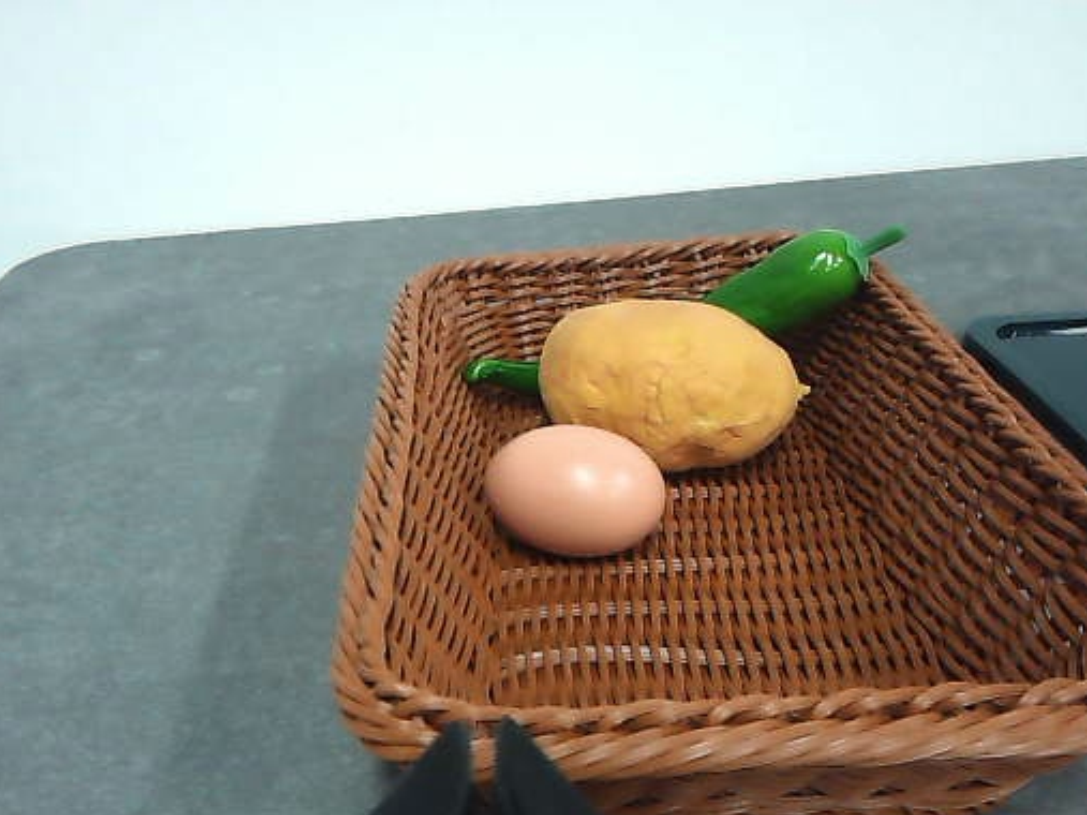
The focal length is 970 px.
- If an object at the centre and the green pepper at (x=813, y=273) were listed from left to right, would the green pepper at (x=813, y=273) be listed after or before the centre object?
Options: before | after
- after
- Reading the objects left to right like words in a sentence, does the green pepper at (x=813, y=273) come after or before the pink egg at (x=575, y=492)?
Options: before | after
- after
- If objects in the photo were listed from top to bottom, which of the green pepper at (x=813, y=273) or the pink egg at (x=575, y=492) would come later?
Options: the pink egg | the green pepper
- the pink egg
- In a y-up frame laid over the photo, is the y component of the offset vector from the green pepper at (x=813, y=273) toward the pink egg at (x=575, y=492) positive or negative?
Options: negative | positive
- negative
